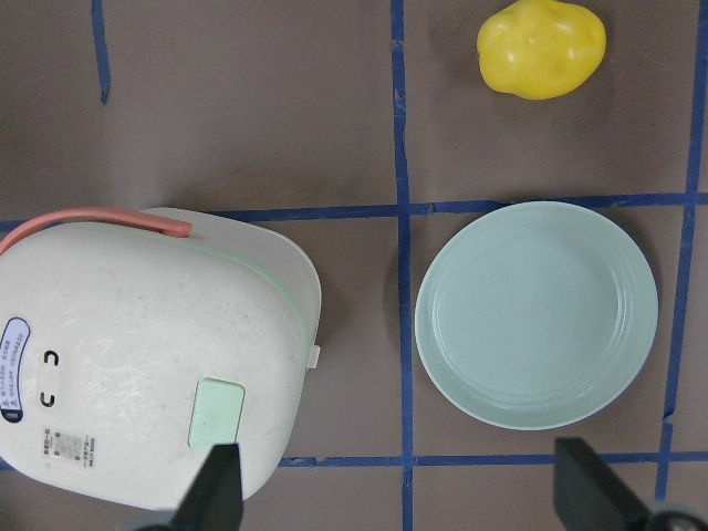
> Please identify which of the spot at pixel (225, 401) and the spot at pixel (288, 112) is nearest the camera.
the spot at pixel (225, 401)
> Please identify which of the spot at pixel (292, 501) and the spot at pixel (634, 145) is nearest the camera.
the spot at pixel (634, 145)
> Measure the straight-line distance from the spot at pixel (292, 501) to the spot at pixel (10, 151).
about 0.412 meters
